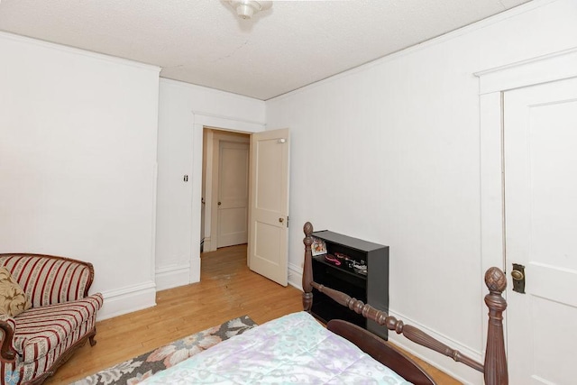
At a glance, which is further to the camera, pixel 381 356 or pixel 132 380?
pixel 132 380

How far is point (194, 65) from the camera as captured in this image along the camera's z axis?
2.88 m

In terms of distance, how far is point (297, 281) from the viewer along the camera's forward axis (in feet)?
11.6

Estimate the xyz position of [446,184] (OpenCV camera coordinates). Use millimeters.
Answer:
(1260, -65, 2100)

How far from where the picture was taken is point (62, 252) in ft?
8.28

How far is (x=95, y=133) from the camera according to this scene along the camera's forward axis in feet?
8.75

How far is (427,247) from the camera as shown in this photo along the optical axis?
7.29 feet

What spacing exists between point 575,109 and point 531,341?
1.46 m

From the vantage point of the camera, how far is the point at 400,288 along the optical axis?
95.1 inches

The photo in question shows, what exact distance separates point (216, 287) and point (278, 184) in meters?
1.60

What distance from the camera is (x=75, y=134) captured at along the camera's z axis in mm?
2566

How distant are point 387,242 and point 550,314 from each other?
45.2 inches

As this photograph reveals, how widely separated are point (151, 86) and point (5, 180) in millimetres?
1583

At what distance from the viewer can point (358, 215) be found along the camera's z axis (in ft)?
9.16

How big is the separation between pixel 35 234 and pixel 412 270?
341cm

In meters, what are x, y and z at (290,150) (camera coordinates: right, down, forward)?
(0.03, -0.59, 3.69)

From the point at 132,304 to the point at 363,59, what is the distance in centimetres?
353

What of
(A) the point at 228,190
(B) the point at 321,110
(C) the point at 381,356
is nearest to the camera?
(C) the point at 381,356

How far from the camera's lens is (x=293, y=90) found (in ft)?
12.0

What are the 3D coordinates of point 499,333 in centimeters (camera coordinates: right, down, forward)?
(83, 56, 104)

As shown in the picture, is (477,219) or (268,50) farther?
(268,50)

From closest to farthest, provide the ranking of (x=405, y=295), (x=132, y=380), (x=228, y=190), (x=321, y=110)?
1. (x=132, y=380)
2. (x=405, y=295)
3. (x=321, y=110)
4. (x=228, y=190)
